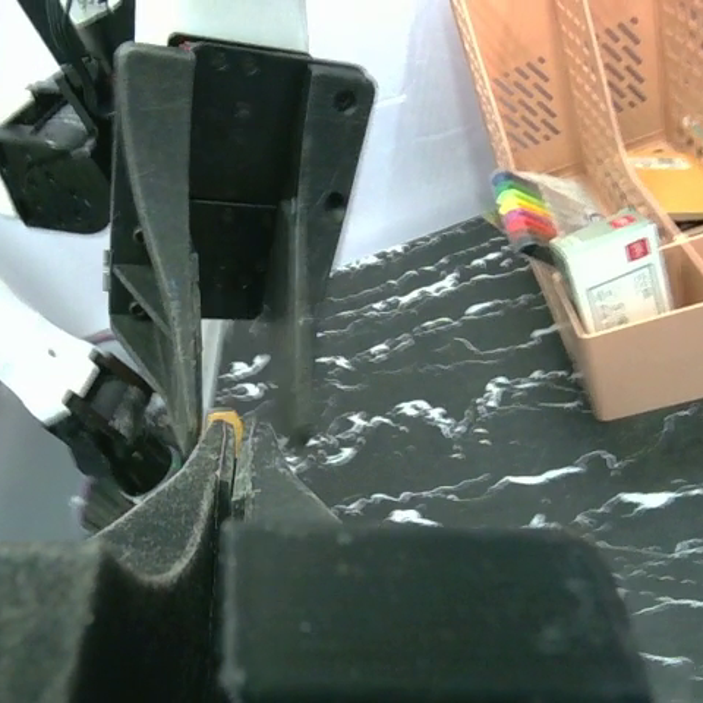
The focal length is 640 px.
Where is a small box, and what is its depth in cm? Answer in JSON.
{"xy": [611, 262], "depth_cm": 39.9}
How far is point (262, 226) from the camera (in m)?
0.232
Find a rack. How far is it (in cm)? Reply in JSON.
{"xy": [593, 103], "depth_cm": 53.4}
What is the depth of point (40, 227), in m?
0.345
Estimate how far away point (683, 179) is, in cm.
56.2
